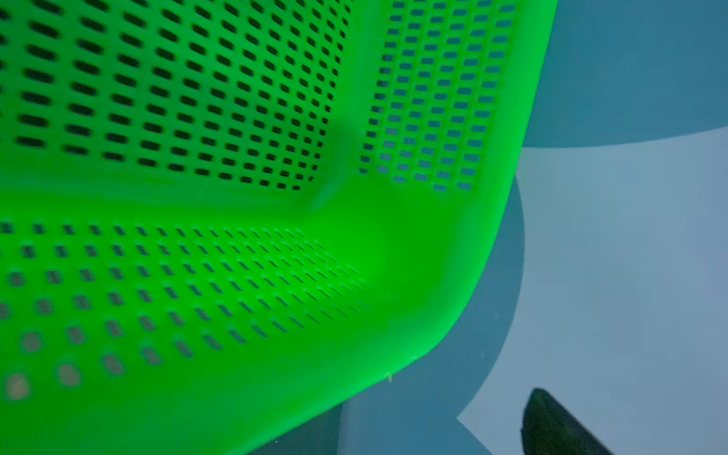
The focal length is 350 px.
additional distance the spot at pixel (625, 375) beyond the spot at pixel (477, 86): 0.059 metres
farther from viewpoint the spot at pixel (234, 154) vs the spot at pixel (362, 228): the spot at pixel (362, 228)
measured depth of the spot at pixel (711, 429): 0.218 metres
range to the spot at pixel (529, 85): 0.170 metres
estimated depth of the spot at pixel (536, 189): 0.256 metres
